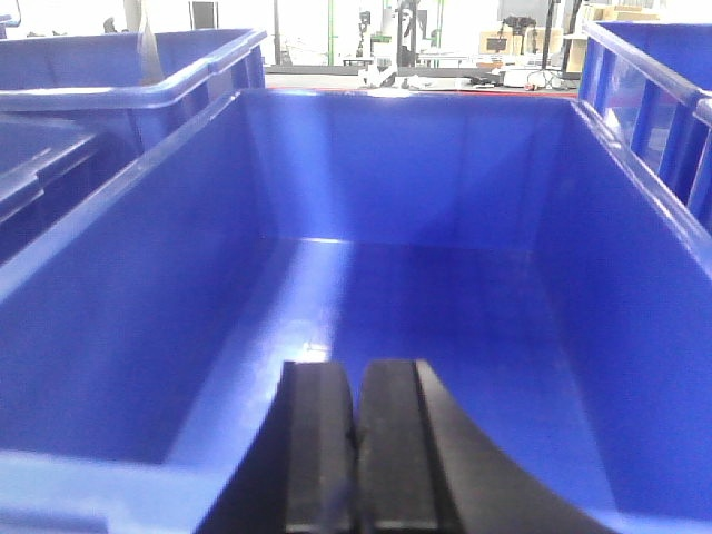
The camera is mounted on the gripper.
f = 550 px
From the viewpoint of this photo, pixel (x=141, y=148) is 50 cm away.
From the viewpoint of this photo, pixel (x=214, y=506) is 8 cm away.
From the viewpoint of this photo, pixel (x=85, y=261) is 31 cm away.
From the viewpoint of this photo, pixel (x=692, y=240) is 30 cm away.
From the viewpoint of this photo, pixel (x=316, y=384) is 10 cm away.
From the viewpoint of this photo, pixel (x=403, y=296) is 54 cm away.
